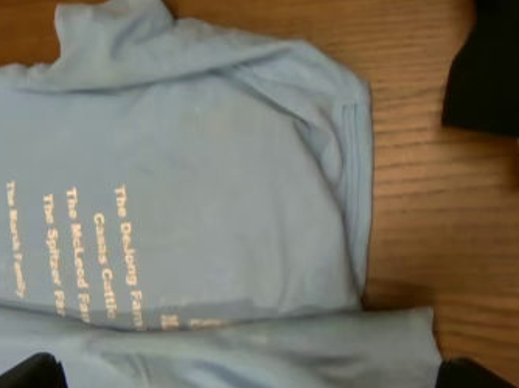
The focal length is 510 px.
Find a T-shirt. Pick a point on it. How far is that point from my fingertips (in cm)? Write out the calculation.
Where the fingertips would meet: at (247, 382), depth ~ 9.5 cm
T-shirt: at (120, 187), depth ~ 35.5 cm
Ahead = object depth - fingertip depth = 35.5 - 9.5 = 26.0 cm
Right of the fingertips ~ -9.0 cm
Down from the fingertips ~ -4.3 cm
Straight-line distance = sqrt(ahead**2 + right**2 + down**2) = sqrt(26.0**2 + (-9.0)**2 + (-4.3)**2) = 27.8 cm
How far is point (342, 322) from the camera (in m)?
0.307
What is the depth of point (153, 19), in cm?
33.6
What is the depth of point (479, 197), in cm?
28.9
